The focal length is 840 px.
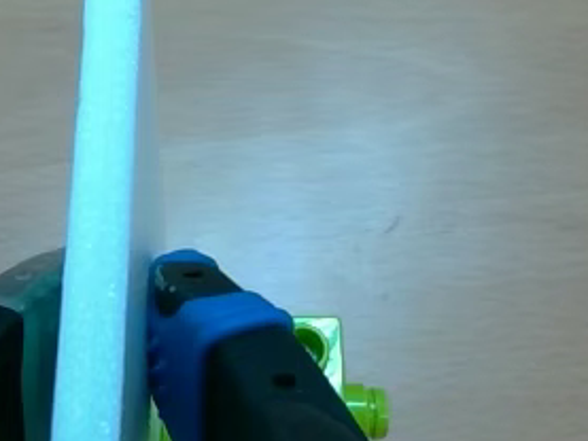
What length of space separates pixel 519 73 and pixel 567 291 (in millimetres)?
62

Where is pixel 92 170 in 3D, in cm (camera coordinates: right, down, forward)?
(-2.3, -0.6, 9.2)

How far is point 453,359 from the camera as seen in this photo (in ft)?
0.617

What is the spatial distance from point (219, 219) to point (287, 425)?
115 mm

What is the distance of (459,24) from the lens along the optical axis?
0.763 ft

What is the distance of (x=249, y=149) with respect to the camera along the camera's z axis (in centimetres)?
20.2

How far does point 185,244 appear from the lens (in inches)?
7.34

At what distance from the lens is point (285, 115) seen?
20.8 centimetres

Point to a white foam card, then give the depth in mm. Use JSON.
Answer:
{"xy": [107, 268], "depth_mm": 88}

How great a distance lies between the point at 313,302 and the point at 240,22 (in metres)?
0.079

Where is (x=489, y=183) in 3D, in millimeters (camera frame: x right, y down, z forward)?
(48, -9, 211)

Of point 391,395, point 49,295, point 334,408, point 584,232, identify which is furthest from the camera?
point 584,232

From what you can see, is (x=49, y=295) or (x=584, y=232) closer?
(x=49, y=295)

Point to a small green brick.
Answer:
(334,361)

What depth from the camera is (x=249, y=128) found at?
20.5 centimetres

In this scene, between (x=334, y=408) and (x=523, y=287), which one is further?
(x=523, y=287)

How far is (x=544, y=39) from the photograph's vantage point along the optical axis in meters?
0.236

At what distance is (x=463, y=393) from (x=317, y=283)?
0.131 ft

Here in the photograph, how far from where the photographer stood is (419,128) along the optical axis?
0.214m
